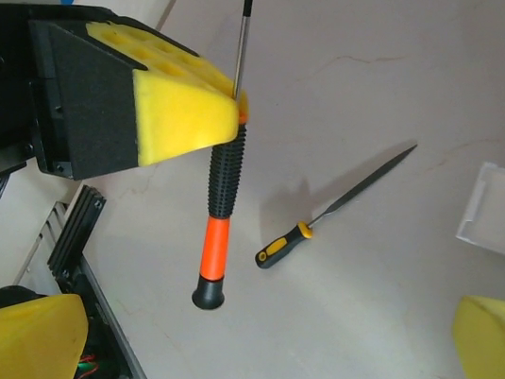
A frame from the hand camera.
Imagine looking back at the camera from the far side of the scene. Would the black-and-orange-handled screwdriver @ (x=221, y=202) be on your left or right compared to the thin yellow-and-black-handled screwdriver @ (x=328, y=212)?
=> right
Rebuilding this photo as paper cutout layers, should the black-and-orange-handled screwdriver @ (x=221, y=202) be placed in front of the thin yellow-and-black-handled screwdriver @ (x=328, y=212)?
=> yes
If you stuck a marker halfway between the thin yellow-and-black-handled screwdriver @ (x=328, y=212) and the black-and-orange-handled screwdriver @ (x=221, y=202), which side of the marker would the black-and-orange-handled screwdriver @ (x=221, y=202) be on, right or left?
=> left
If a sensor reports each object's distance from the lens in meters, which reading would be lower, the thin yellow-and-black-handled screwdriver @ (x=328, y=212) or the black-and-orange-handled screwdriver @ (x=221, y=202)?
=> the black-and-orange-handled screwdriver
